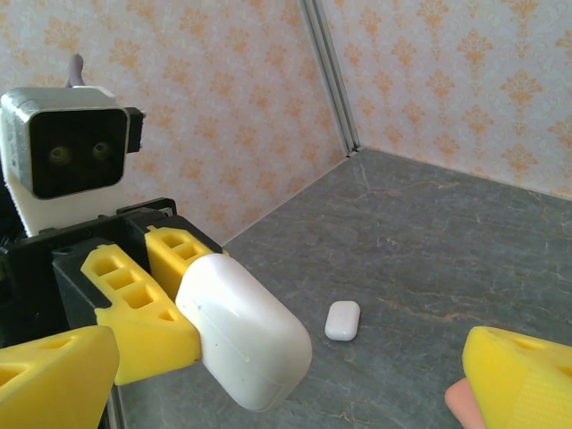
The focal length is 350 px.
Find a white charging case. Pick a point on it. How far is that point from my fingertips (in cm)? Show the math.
Where the fingertips would meet: pixel (291, 343), depth ≈ 9.3 cm
White charging case: pixel (255, 343), depth ≈ 12.0 cm
Ahead = object depth − fingertip depth = 12.0 − 9.3 = 2.7 cm
Right of the fingertips ≈ -1.2 cm
Down from the fingertips ≈ 1.0 cm
Total distance = √(ahead² + right² + down²) = √(2.7² + (-1.2)² + 1.0²) = 3.1 cm
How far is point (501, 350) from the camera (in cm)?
7.8
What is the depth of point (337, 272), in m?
0.579
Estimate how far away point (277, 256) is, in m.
0.668
